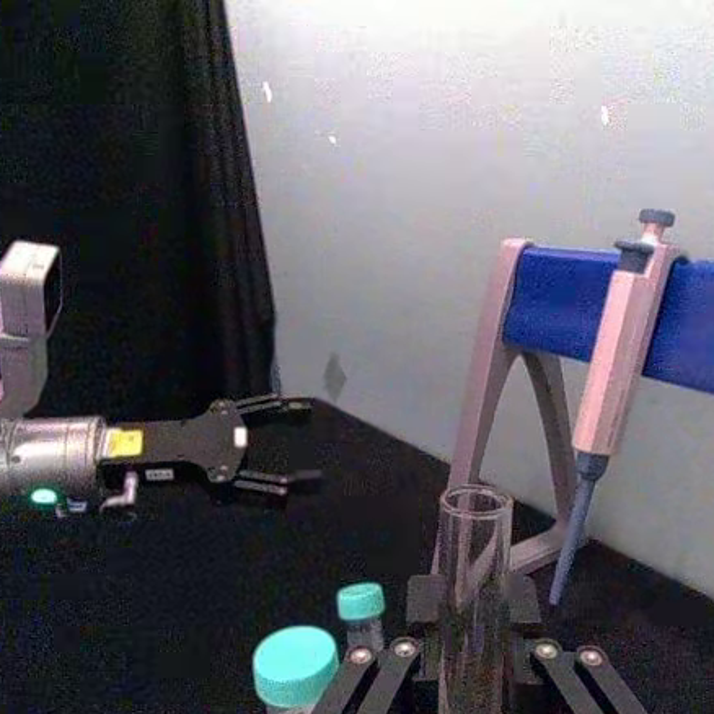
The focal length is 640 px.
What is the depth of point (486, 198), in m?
0.621
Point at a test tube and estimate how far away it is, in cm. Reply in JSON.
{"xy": [483, 631], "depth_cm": 14.4}
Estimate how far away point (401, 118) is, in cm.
69.8
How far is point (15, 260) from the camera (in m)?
0.347
